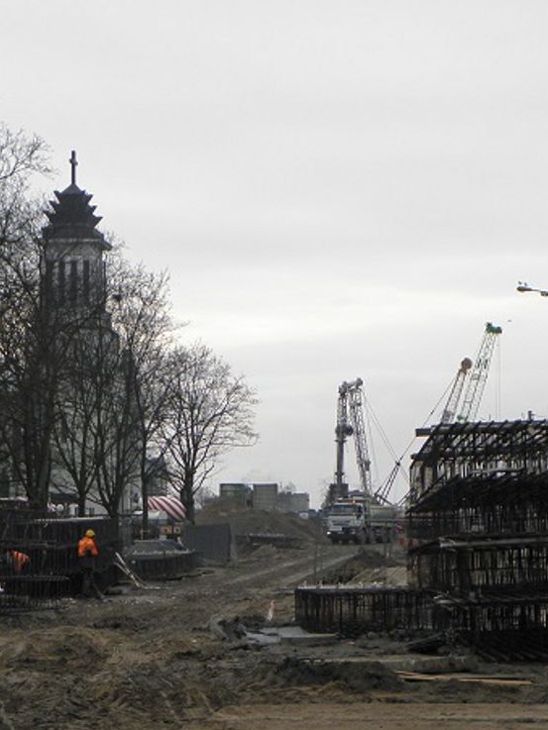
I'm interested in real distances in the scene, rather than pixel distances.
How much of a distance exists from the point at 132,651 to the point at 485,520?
19.1ft

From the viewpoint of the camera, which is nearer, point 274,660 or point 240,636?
point 274,660

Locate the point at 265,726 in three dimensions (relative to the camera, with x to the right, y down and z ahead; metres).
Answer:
(-0.08, 3.36, 14.78)

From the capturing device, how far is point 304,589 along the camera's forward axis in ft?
95.8

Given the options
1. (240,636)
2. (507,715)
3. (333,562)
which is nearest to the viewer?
(507,715)

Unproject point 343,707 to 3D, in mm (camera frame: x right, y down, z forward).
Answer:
(724, 3563, 16555)

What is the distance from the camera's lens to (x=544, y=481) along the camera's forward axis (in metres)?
24.1

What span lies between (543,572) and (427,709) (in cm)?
830

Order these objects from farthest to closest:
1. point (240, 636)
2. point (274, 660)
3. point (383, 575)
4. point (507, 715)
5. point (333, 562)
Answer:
point (333, 562), point (383, 575), point (240, 636), point (274, 660), point (507, 715)

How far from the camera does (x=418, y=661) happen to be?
21263mm

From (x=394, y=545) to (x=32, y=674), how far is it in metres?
57.7

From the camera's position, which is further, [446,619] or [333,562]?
[333,562]

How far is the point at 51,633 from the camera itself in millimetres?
27321

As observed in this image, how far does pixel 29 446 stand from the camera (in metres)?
59.4

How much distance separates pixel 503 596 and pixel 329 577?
26294 millimetres

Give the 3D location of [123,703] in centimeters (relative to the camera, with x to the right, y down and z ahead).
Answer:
(-155, 348, 1632)

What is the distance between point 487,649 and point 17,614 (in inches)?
583

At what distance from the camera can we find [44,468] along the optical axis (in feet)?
204

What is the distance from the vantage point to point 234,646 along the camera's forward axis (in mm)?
24718

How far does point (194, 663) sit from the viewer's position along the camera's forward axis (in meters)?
21.7

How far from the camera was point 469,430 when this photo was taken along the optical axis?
24.0 m

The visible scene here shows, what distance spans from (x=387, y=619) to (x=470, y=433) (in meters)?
4.77
